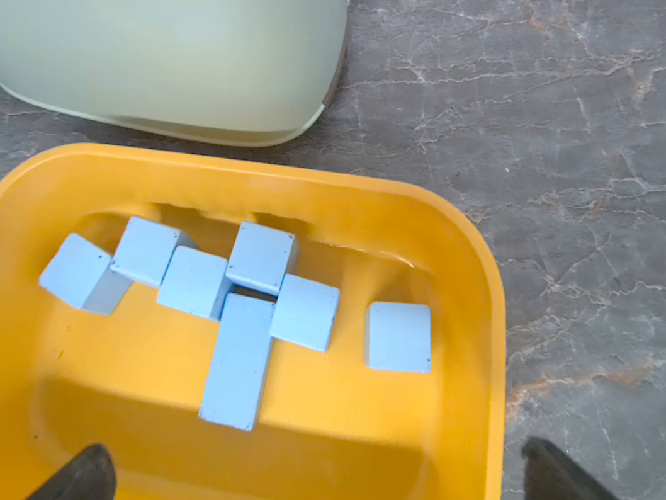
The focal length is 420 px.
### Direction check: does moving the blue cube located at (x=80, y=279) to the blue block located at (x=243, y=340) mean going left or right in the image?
right

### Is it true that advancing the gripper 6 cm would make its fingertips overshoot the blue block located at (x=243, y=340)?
no

